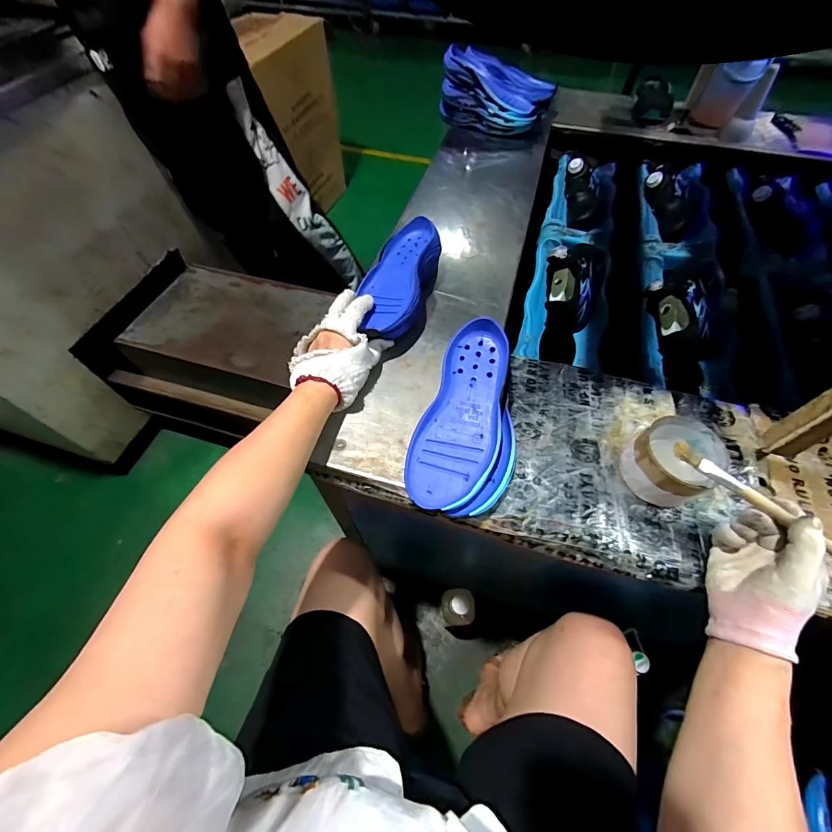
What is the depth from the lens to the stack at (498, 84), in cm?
81.2
